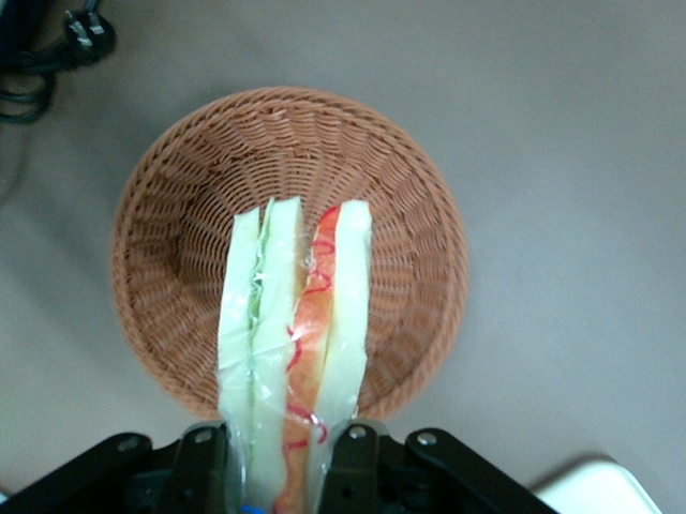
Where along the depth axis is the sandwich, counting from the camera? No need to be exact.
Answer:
6 in
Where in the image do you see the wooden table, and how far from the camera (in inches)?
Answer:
not in view
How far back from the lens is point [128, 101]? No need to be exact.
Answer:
15 in
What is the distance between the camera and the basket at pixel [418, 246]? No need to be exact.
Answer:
14 in
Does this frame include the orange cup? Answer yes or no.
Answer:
no
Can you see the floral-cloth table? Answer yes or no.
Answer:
no
